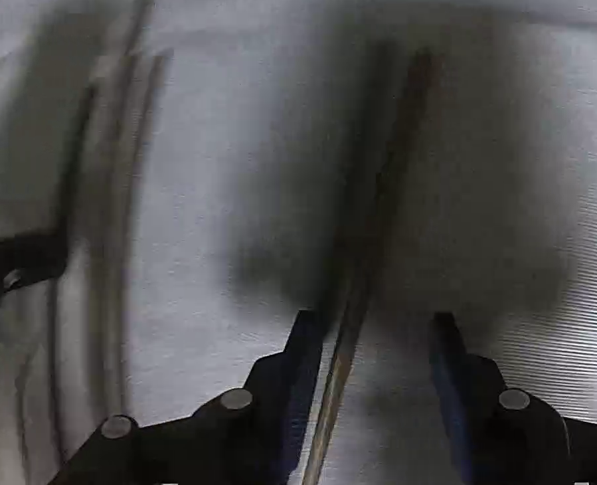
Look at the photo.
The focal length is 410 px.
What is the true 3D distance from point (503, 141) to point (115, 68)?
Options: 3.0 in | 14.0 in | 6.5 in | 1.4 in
6.5 in
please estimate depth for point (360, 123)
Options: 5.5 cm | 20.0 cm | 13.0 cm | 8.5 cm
13.0 cm
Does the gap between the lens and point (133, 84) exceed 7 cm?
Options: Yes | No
Yes
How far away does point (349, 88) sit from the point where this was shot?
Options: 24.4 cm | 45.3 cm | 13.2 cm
13.2 cm
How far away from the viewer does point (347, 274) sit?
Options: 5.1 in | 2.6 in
5.1 in
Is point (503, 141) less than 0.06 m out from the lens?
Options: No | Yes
No
